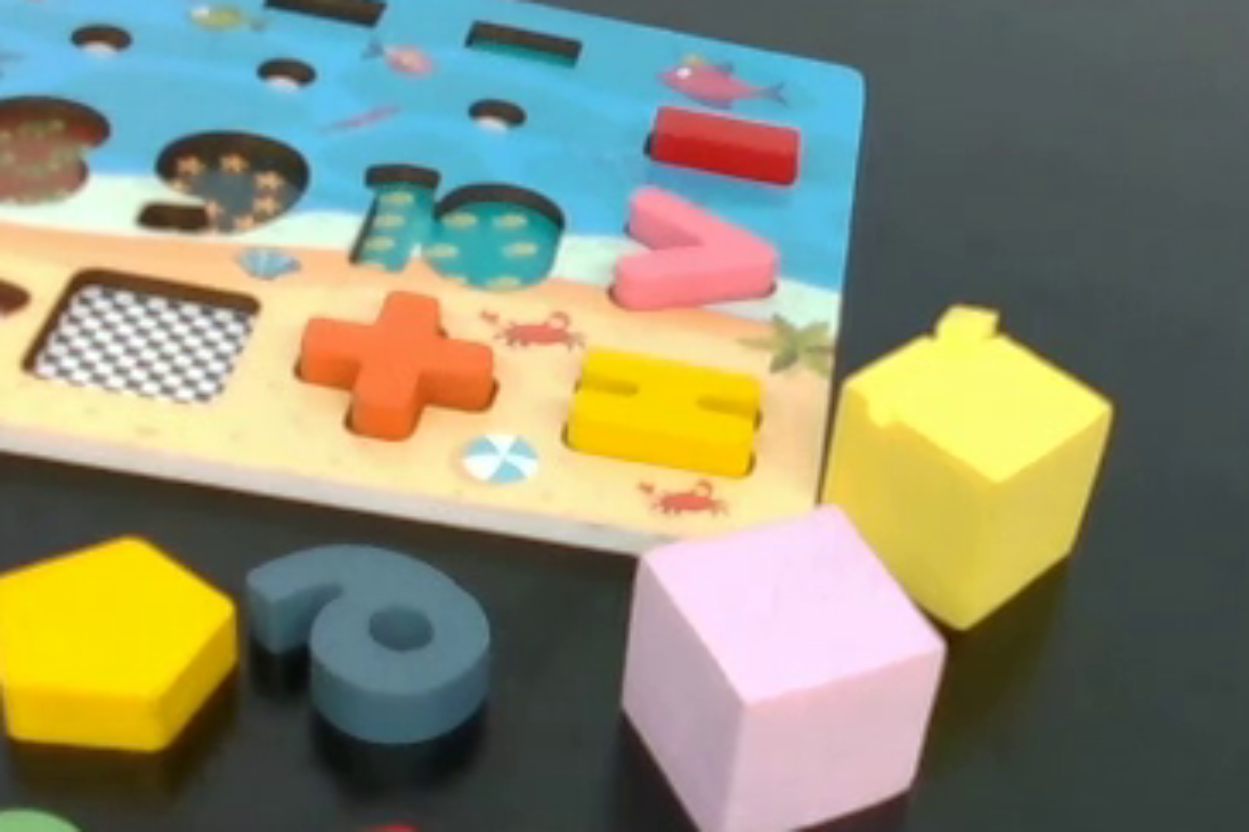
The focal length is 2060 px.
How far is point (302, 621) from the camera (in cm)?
28.8
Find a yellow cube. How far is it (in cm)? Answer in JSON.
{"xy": [973, 460], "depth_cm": 30.7}
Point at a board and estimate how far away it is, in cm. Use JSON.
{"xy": [586, 107], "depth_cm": 41.2}
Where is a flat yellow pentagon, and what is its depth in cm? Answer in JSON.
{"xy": [111, 641], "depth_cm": 27.1}
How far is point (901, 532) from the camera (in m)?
0.32
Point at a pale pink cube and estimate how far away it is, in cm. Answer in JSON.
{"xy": [785, 669], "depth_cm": 26.7}
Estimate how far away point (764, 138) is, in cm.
41.0
